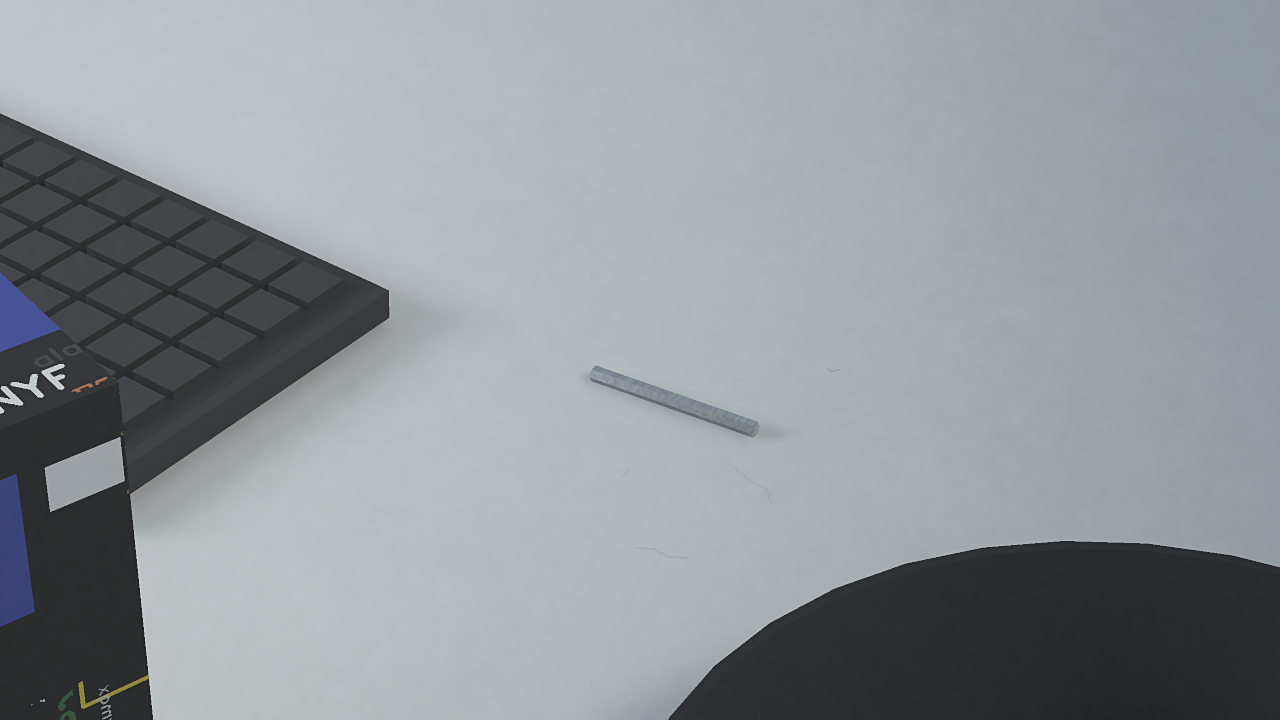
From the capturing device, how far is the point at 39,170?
2.842 feet

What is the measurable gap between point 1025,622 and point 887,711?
42 mm

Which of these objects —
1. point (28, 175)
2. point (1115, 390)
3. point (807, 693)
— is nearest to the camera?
point (807, 693)

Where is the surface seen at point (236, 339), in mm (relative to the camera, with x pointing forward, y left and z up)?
(793, 117, 6)

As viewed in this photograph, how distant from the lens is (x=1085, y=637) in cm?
68.2

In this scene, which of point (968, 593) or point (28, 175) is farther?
point (28, 175)

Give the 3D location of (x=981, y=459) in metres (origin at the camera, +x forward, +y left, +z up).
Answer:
(0.784, -0.098, -0.029)

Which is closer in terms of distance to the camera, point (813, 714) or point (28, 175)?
point (813, 714)

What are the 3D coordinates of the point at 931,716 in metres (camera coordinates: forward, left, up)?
(0.676, -0.072, -0.088)

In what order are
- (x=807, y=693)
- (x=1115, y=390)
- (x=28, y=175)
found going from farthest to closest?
(x=28, y=175), (x=1115, y=390), (x=807, y=693)

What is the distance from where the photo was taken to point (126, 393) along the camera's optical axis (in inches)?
30.32

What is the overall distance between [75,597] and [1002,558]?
244 mm

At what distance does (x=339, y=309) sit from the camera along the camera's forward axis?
2.665 feet

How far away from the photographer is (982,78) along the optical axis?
0.966 meters

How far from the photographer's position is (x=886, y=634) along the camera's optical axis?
2.195ft

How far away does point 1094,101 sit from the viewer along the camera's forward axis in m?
0.955

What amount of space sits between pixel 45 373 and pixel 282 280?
0.297 m

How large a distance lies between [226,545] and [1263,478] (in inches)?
11.57

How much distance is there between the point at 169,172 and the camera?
0.900 meters

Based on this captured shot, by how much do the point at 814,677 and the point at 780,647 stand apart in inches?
0.51

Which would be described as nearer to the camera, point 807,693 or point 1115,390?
point 807,693

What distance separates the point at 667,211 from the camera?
0.888 meters

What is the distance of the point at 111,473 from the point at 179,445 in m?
0.236
